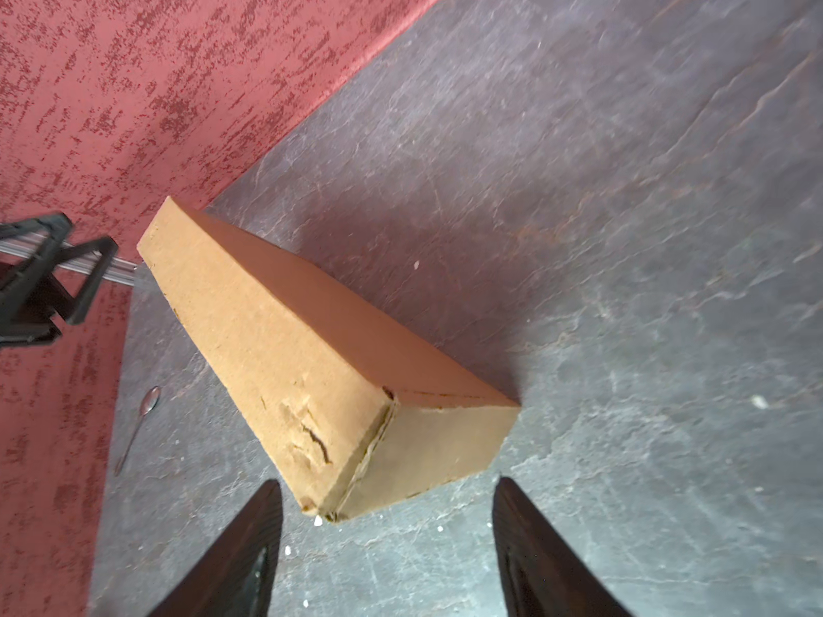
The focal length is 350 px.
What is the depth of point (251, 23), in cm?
40.9
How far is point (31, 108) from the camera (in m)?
0.455
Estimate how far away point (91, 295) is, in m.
0.319
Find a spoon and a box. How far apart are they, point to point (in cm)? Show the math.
Spoon: pixel (150, 399), depth ≈ 56.9 cm
Box: pixel (370, 416), depth ≈ 12.2 cm
Difference across the image ≈ 39.4 cm
Depth difference = 56.9 - 12.2 = 44.7 cm
Straight-line distance = √(difference across the image² + depth difference²) = √(39.4² + 44.7²) = 59.6 cm
